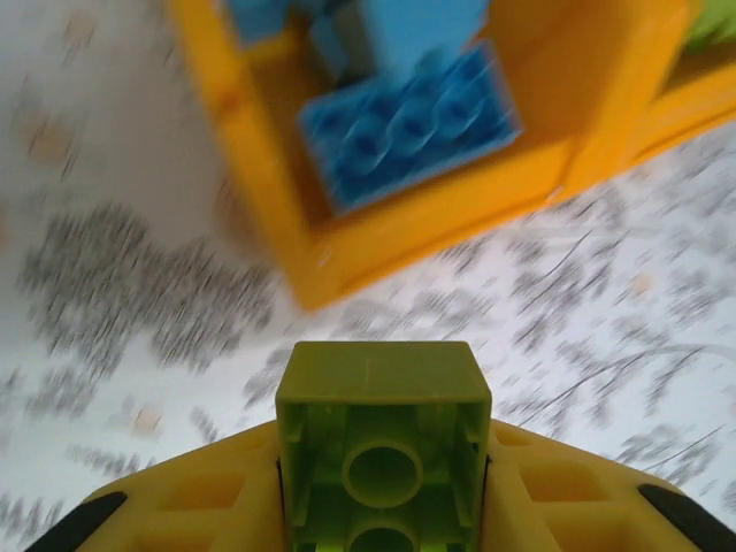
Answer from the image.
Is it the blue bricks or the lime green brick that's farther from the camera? the blue bricks
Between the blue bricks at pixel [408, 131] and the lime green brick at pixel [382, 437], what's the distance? 0.097 meters
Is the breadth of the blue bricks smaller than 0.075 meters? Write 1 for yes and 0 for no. 1
